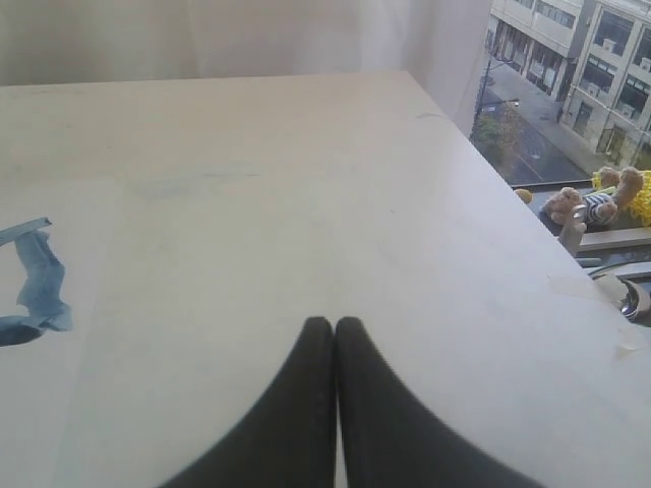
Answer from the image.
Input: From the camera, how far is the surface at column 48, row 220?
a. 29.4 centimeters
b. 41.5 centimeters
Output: b
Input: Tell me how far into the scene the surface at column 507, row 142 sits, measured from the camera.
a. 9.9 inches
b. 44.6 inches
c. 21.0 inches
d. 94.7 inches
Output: d
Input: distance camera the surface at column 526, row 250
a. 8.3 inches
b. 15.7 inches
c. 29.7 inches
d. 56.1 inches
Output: b
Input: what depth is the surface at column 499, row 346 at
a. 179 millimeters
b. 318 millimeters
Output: b
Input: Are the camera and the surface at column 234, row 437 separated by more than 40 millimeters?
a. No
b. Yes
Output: b
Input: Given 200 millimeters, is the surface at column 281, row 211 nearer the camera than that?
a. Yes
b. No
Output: b
